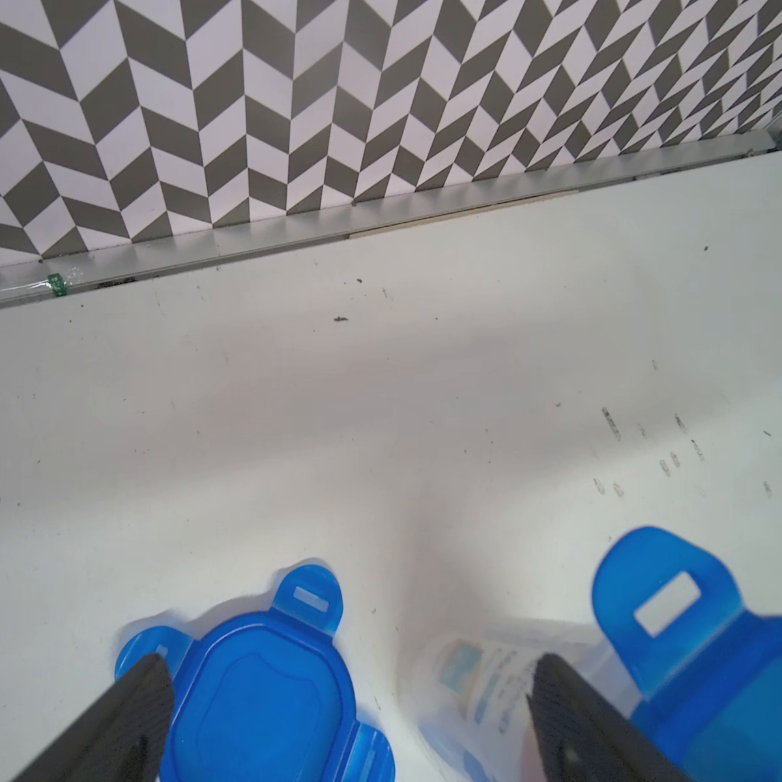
Input: Relative to the gripper, how far over to the left or right is the blue lid at pixel (264, 721) in millimeters? No need to be exact. Leave out the unit. Count left as positive.
Output: +30
Input: on the wrist cam picture how far up or down is the blue lid at pixel (264, 721) from where the fingers aim
[millimeters] No need to be exact. Leave out the unit. Positive means down.
Output: +113
Input: What's the z-distance of the blue lid at pixel (264, 721) from the camera in millimeters? No need to be exact. Leave out the unit.
Output: 196
